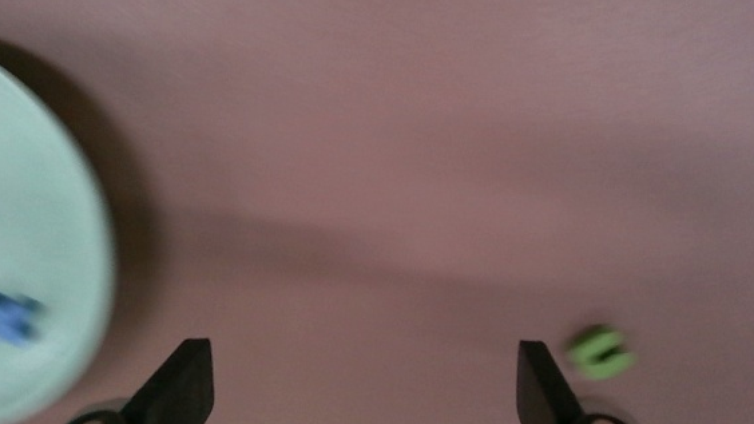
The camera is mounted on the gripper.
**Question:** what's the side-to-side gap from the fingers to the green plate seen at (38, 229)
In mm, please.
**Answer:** Left by 165mm.

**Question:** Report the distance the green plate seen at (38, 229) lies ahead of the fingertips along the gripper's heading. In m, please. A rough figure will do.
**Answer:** 0.09m.

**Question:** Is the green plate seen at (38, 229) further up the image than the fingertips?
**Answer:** Yes.

